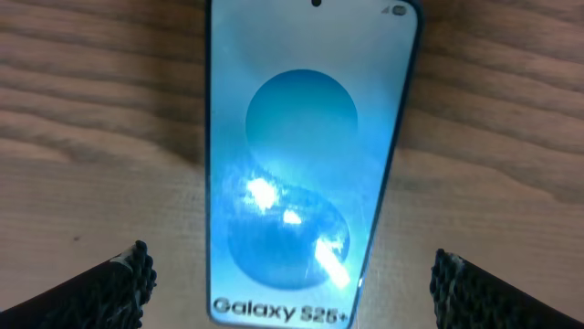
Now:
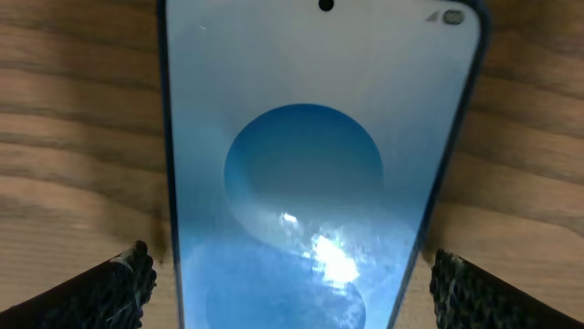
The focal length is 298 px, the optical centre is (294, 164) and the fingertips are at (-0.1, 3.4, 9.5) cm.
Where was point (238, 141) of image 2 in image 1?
[256, 97]
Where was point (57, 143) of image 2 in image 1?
[125, 103]
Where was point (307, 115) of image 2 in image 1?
[304, 78]
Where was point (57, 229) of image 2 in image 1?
[117, 172]
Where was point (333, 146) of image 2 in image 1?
[322, 101]
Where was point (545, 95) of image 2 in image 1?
[470, 67]
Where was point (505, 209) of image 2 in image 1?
[451, 155]
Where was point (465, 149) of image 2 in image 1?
[416, 106]
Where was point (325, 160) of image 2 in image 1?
[316, 112]
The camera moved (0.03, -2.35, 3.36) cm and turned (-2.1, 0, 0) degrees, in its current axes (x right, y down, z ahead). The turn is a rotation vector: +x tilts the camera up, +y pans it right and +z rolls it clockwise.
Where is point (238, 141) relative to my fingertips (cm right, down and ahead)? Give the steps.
Same point in image 1: (256, 97)
Lens distortion: small
Without the rotation = (256, 97) rotated by (2.1, 0, 0) degrees = (256, 85)
Disparity in y = 85 - 141 = -56 px
Pixels from centre = 85 - 164 = -79 px
Depth = (focal length · move down - pixels from centre · move ahead) / disparity = (298 · (-2.35) - (-79) · 3.36) / (-56) = (-700.3 - (-265.44)) / (-56) = -434.86 / (-56) = 7.8 cm
Right of the camera = (x - centre x) · depth / focal length = (238 - 294) · 7.8 / 298 = -1.5 cm
Down from the camera = (y - centre y) · depth / focal length = (141 - 164) · 7.8 / 298 = -0.6 cm
Offset = (right, down, depth) - fingertips = (-1.5, -0.6, 7.8) - (-0.1, 3.4, 9.5) = (-1.4, -4.0, -1.7) cm
Between the fingers? no
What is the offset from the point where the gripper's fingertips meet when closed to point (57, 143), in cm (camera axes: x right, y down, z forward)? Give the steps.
Same point in image 1: (125, 103)
Lens distortion: small
Without the rotation = (125, 103) rotated by (2.1, 0, 0) degrees = (124, 92)
Disparity in x = 124 - 57 = 67 px
Pixels from centre = 124 - 294 = -170 px
Depth = (focal length · move right - pixels from centre · move ahead) / disparity = (298 · 0.03 - (-170) · 3.36) / 67 = (8.94 - (-571.2)) / 67 = 580.14 / 67 = 8.7 cm
Right of the camera = (x - centre x) · depth / focal length = (57 - 294) · 8.7 / 298 = -6.9 cm
Down from the camera = (y - centre y) · depth / focal length = (143 - 164) · 8.7 / 298 = -0.6 cm
Offset = (right, down, depth) - fingertips = (-6.9, -0.6, 8.7) - (-0.1, 3.4, 9.5) = (-6.8, -4.0, -0.8) cm
Between the fingers? no
